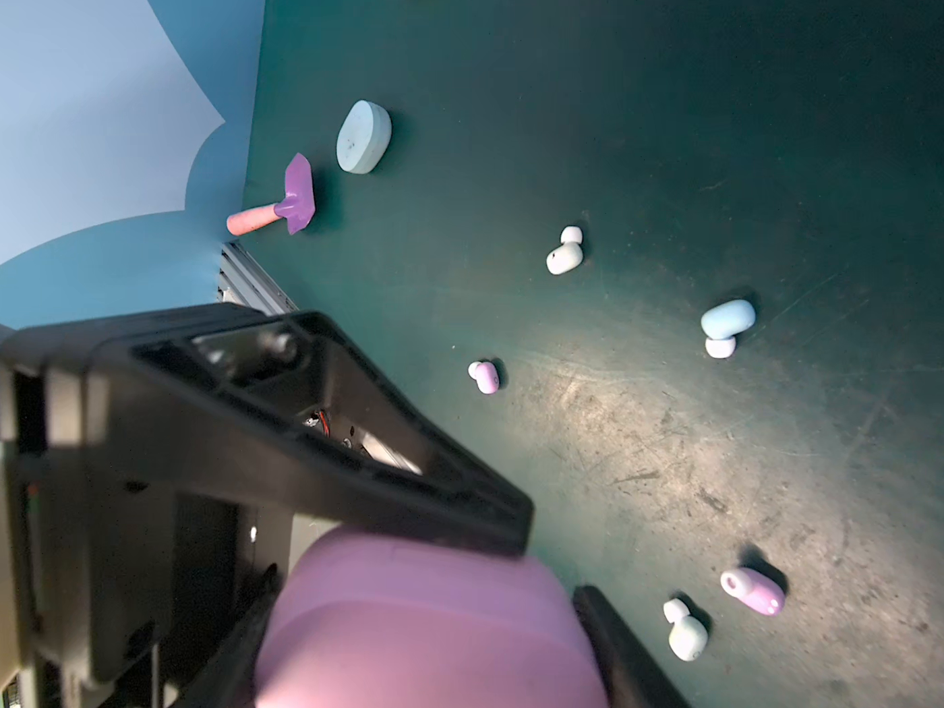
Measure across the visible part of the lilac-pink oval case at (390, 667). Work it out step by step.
Real size ~ 5.8 cm
Edges: (261, 648), (607, 699)
Size in the image = sqrt((607 - 261)**2 + (699 - 648)**2) = 350 px
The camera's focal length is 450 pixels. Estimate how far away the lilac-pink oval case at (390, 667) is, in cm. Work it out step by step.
Depth = focal length * real size / size in the image = 450 * 5.8 / 350 = 7.5 cm
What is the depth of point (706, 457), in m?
0.235
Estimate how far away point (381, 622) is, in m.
0.078
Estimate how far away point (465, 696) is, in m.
0.076
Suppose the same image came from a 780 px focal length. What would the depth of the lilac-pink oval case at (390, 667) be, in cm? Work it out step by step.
Depth = focal length * real size / size in the image = 780 * 5.8 / 350 = 12.9 cm
